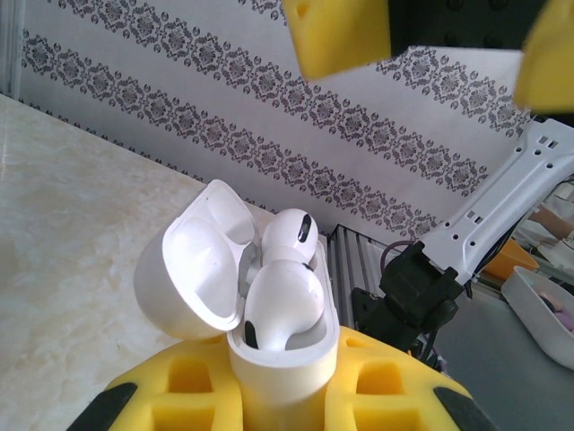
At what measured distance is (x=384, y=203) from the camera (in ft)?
2.388

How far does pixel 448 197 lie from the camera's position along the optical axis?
709 mm

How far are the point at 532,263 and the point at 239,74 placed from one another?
0.830 metres

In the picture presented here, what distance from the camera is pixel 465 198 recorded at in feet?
2.320

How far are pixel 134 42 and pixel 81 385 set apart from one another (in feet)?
1.932

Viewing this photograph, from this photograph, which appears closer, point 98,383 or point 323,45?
point 323,45

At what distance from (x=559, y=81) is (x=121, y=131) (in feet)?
2.509

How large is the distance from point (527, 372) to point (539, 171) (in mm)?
403

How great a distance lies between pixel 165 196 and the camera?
1.895 ft

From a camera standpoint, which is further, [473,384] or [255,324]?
[473,384]

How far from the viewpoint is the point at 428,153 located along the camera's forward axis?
0.675m

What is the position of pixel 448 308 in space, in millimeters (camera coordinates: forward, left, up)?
(396, -190, -102)

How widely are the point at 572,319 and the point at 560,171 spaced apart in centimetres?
57.3

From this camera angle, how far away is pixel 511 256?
854 mm

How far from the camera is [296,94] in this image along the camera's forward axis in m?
0.651

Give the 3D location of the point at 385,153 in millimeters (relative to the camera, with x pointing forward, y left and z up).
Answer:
(683, -202, 126)

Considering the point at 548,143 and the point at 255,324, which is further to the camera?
the point at 548,143

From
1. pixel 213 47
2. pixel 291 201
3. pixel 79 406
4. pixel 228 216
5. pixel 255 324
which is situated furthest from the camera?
pixel 291 201

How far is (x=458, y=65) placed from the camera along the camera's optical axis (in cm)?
60.6

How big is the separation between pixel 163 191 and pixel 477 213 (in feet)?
1.505

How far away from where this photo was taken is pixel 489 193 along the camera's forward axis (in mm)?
382

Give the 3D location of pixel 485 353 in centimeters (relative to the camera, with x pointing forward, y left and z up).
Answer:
(57.8, -33.9, -22.3)

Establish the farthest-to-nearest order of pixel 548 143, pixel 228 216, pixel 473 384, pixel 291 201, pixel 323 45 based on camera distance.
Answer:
pixel 291 201, pixel 473 384, pixel 548 143, pixel 323 45, pixel 228 216
